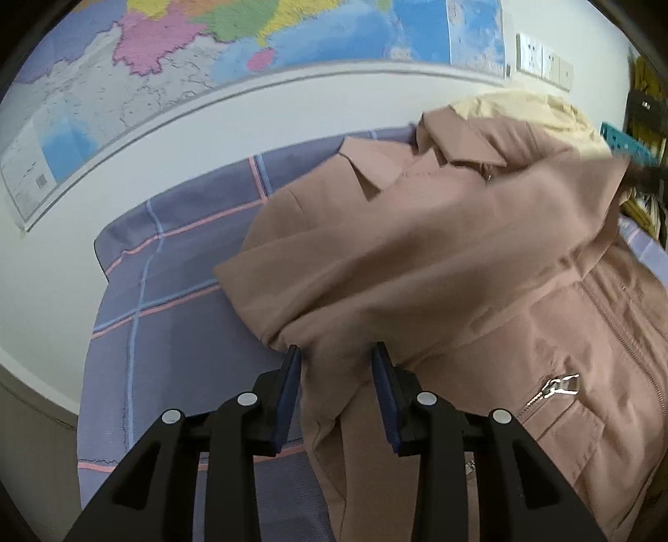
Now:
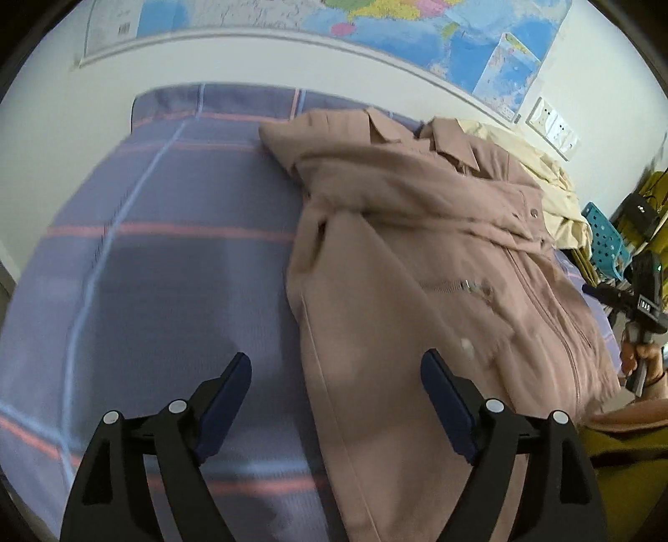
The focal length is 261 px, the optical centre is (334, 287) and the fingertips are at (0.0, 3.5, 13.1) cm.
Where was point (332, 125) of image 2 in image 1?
[307, 205]
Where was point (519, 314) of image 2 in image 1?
[607, 381]
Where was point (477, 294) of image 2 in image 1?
[562, 394]
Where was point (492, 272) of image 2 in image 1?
[571, 338]
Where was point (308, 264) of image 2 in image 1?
[340, 481]
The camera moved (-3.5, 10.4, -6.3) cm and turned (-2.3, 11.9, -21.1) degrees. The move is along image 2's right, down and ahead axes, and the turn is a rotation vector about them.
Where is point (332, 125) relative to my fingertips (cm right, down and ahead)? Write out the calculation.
In image 1: (307, 205)
Lens distortion: too large to triangulate
Depth by eye ≈ 26.0 cm
Right of the camera ≈ -0.2 cm
Down from the camera ≈ -18.7 cm
Offset = (right, down, depth) - fingertips = (-0.2, -18.7, 26.0) - (0.0, 3.5, 13.1) = (-0.2, -22.2, 12.9) cm
Would closing now pinch that exact spot? no
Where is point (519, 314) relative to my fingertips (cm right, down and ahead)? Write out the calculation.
In image 1: (607, 381)
Lens distortion: too large to triangulate
Depth by eye ≈ 19.8 cm
Right of the camera ≈ 17.4 cm
Down from the camera ≈ 2.6 cm
Offset = (right, down, depth) - fingertips = (17.4, 2.6, 19.8) - (0.0, 3.5, 13.1) = (17.4, -0.9, 6.7) cm
Would closing now pinch that exact spot? no
